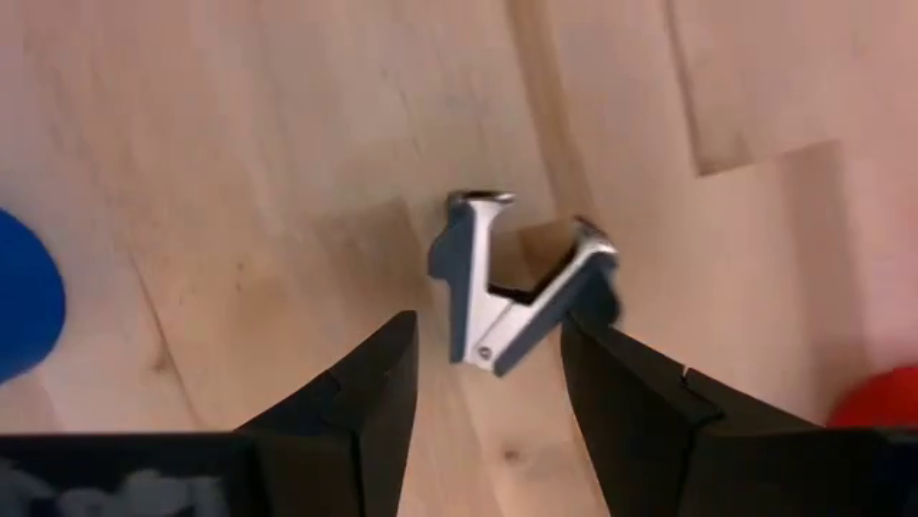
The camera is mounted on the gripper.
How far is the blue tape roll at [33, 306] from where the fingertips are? Around 14.1 cm to the blue tape roll at [33, 306].
